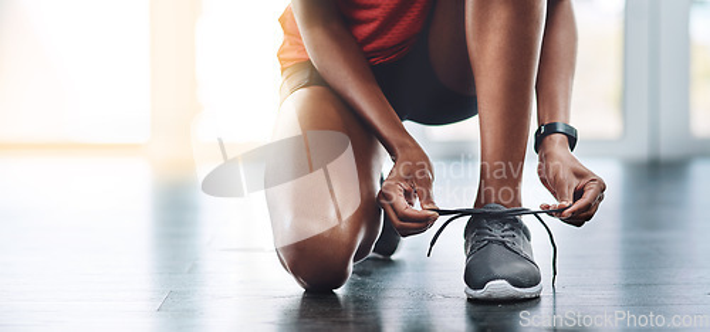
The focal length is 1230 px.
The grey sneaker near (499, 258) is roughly 0.09 m across.
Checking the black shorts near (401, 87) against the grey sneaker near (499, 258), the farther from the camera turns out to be the black shorts.
